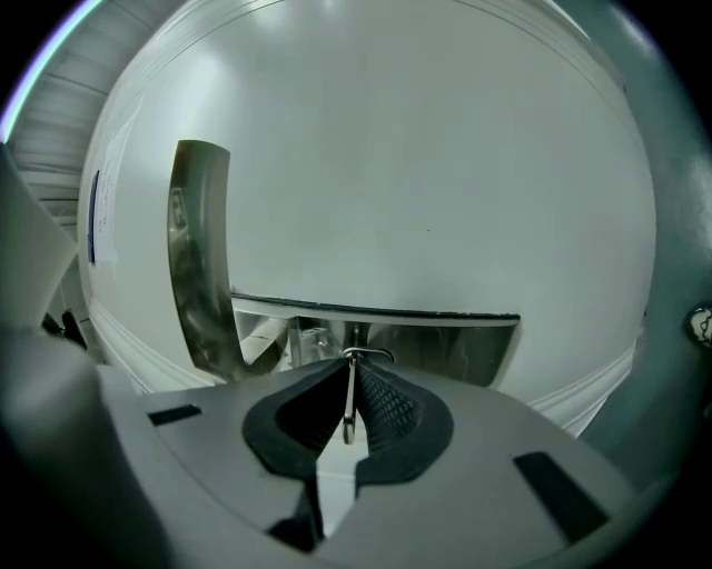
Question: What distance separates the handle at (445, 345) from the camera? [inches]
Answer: 4.7 in.

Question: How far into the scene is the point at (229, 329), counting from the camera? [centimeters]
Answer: 6.8 cm.

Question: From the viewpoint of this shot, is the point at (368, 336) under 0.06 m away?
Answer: Nope.

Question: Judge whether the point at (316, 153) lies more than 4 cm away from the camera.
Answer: Yep.

